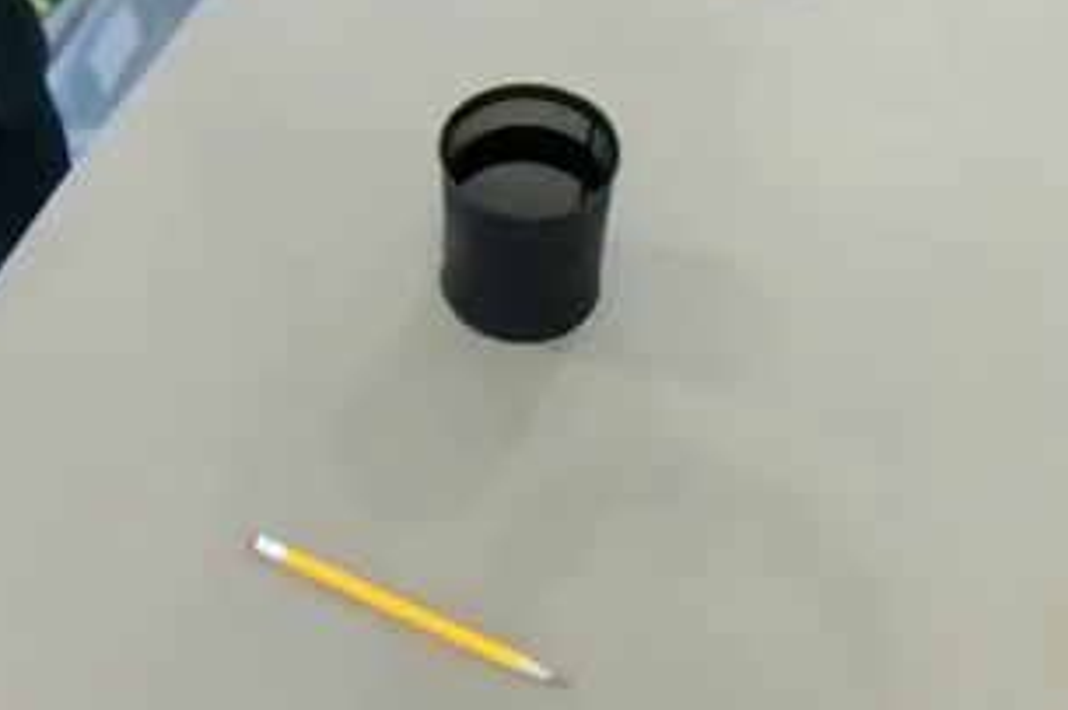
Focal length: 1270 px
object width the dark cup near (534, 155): 7.1 cm
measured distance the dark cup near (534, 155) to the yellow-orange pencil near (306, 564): 22.7 cm
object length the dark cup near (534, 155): 12.5 cm
